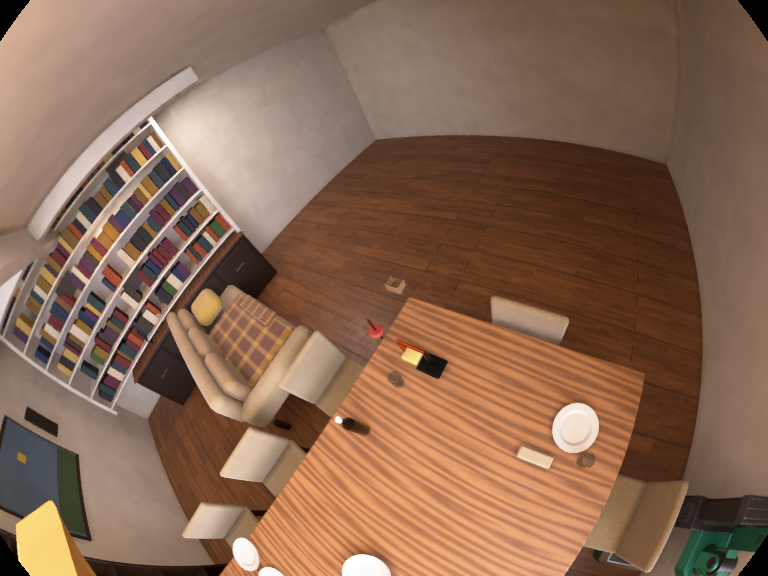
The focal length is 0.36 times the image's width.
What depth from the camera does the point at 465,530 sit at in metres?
0.877

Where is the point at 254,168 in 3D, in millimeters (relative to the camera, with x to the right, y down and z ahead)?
(-2143, -1978, 3910)

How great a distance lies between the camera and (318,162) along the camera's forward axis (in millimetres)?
4878

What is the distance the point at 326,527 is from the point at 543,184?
4134 millimetres

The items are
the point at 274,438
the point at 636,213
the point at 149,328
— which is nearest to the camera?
the point at 274,438

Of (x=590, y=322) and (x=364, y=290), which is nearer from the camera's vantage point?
(x=590, y=322)

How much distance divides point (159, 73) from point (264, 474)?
3377 mm

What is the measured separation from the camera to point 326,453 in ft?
4.430

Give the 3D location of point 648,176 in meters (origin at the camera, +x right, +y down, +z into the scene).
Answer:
(3.853, -1.624, 2.433)

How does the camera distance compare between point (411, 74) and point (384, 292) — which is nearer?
point (384, 292)

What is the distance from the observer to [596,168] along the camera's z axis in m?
2.888

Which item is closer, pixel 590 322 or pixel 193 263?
pixel 590 322

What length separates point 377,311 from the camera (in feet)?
9.258

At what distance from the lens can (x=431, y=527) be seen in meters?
0.937

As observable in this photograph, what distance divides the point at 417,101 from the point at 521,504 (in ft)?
19.180

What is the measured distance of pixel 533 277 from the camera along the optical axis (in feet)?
7.794

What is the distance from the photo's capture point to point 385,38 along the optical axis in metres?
3.512

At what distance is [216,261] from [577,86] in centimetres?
573.7

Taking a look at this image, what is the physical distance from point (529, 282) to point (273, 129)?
14.776 feet

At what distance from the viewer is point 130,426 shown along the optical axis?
8.386 ft

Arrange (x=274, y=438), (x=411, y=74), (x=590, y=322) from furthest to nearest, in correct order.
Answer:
1. (x=411, y=74)
2. (x=590, y=322)
3. (x=274, y=438)

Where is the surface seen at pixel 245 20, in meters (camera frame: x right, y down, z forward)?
(-1.240, -2.395, 1.388)

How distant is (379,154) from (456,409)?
17.101ft
